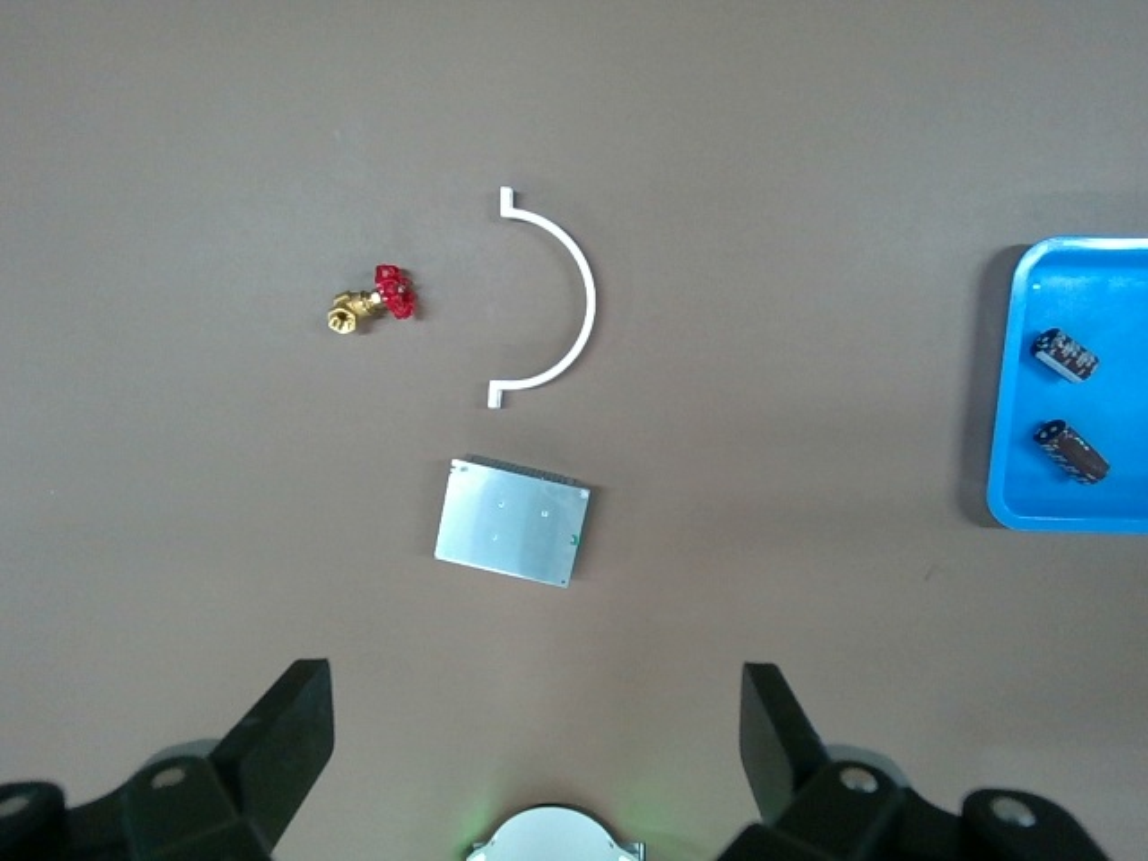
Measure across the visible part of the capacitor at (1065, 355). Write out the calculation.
Physical span ≈ 5.6 cm
Edges: (1038, 335), (1089, 374)
Span in pixels = √((1089 − 1038)² + (374 − 335)²) = 64 px
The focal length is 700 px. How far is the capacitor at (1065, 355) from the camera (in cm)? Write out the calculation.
Depth = focal length × physical span / span in pixels = 700 × 5.6 / 64 = 61.2 cm
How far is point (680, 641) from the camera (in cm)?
70.0
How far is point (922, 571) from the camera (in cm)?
68.0
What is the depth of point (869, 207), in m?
0.625
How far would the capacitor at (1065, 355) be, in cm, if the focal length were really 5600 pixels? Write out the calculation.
Depth = focal length × physical span / span in pixels = 5600 × 5.6 / 64 = 490.0 cm
